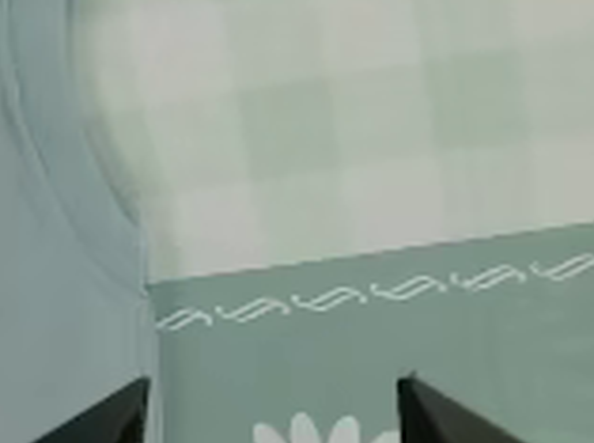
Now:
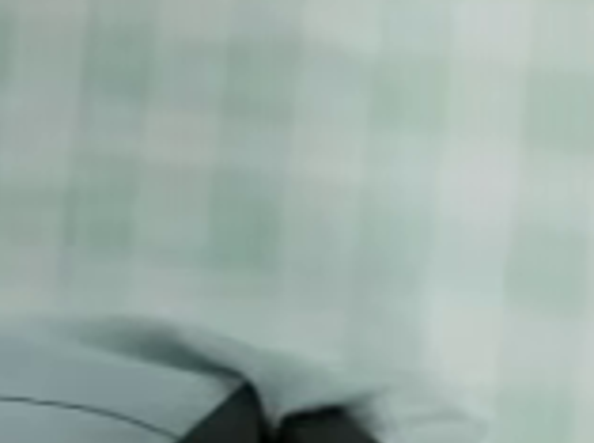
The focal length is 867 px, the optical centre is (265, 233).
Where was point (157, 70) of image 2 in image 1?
out of view
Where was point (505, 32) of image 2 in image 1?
out of view
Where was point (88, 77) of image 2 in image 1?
out of view
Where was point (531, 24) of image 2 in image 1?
out of view
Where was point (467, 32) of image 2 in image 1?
out of view
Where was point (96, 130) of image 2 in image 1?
out of view
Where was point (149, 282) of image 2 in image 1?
out of view
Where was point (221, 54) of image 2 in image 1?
out of view
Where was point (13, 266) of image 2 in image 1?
out of view
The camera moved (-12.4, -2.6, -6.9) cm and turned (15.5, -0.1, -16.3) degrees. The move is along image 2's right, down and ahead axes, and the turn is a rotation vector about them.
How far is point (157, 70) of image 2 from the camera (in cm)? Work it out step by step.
Same point in image 1: out of view, so can't triangulate
Estimated depth ≈ 47.5 cm
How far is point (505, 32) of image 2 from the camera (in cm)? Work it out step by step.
Same point in image 1: out of view, so can't triangulate
Estimated depth ≈ 46.3 cm
